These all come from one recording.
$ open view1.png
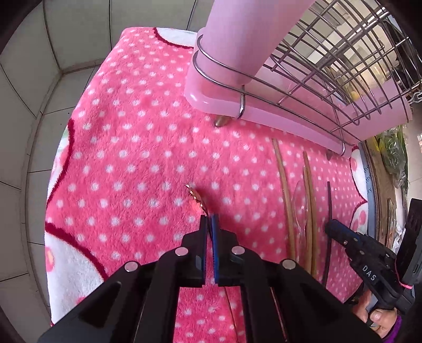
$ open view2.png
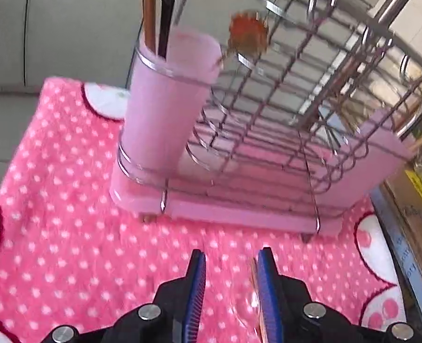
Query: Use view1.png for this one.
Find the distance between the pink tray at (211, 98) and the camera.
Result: 12.5 cm.
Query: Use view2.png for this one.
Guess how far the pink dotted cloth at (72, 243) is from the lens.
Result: 23.2 cm.
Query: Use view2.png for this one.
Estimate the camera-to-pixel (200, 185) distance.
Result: 27.7 cm.
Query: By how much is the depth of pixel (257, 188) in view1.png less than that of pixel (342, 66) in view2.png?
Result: 39.3 cm.
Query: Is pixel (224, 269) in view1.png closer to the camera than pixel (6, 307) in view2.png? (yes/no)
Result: Yes.
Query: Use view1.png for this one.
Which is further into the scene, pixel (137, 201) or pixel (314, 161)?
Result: Pixel (314, 161).
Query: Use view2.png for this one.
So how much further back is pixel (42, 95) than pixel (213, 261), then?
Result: 4.2 cm.
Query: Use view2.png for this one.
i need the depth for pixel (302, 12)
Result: 88.0 cm.
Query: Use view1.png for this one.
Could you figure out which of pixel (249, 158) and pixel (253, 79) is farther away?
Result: Pixel (249, 158).
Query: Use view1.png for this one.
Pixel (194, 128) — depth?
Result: 15.2 cm.
